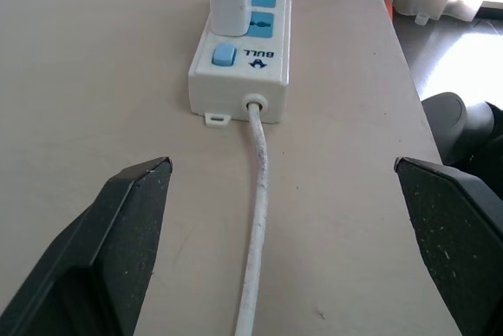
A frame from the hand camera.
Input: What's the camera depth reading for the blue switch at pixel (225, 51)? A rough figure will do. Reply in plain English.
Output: Depth: 0.20m.
